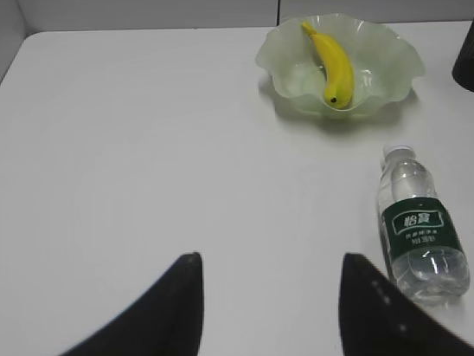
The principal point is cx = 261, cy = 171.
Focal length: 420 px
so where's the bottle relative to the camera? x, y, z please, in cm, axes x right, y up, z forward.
[13.8, -8.0, 35.1]
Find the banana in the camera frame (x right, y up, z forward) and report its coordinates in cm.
[9.1, 9.3, 49.7]
